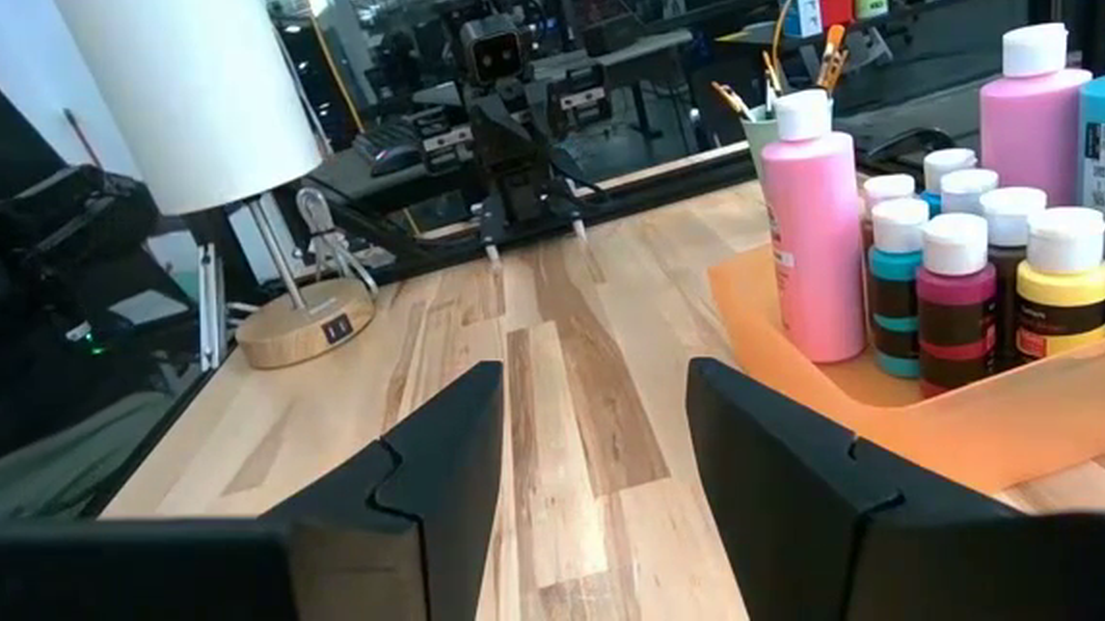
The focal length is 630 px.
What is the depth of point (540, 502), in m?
0.348
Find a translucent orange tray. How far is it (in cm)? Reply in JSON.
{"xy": [1055, 411], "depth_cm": 25.8}
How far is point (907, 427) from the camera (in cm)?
24.7
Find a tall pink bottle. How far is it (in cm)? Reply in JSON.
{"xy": [810, 157], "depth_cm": 34.0}
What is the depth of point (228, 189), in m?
0.556
